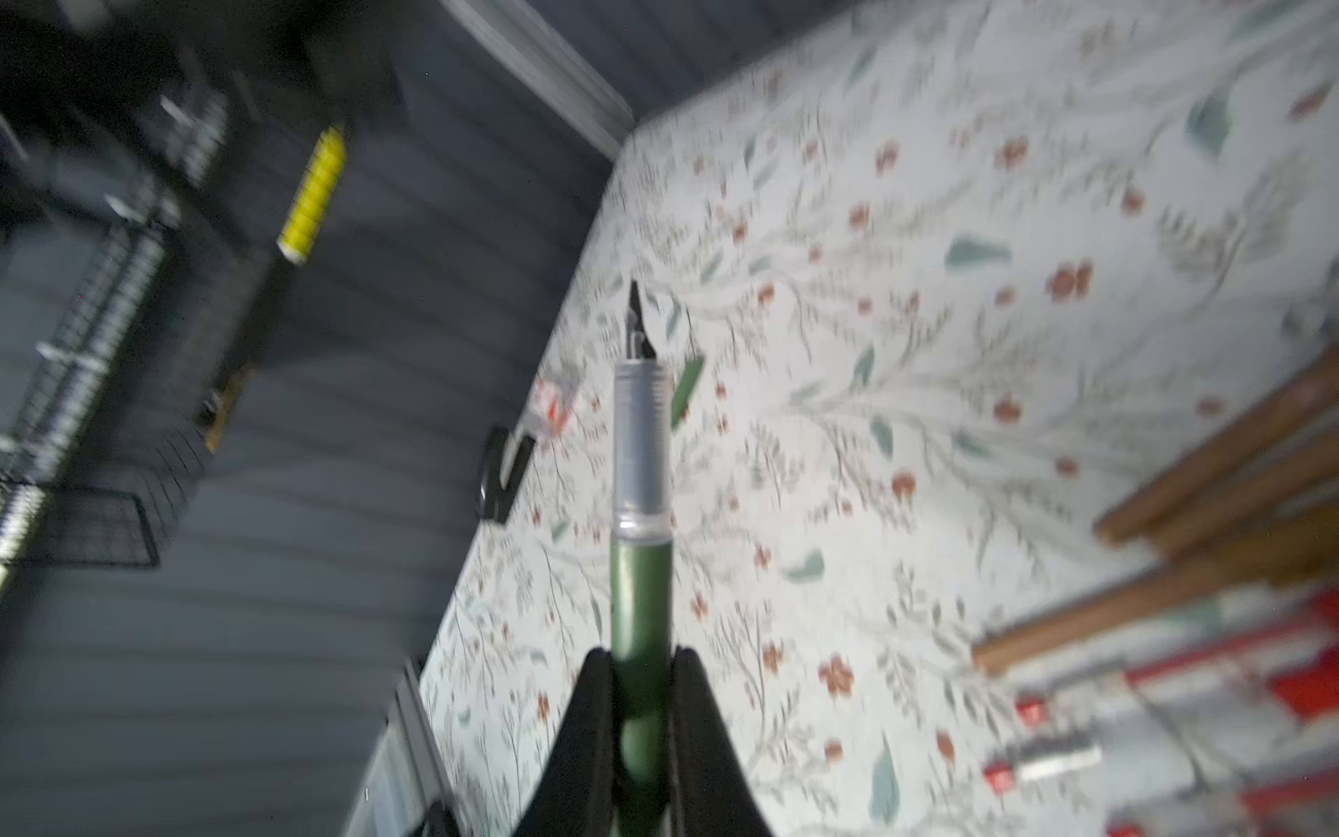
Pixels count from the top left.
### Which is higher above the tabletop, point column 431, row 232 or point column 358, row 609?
point column 431, row 232

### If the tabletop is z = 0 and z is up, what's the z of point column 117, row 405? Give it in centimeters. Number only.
34.1

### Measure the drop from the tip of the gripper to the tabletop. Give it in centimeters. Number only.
17.3

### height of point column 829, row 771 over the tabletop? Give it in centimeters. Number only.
0.0

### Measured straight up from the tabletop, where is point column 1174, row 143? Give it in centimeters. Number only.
0.0

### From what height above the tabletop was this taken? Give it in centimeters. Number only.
24.8

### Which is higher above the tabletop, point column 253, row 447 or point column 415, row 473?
point column 253, row 447

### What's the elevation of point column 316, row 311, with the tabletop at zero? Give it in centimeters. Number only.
24.0

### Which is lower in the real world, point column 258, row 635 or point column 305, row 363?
point column 258, row 635

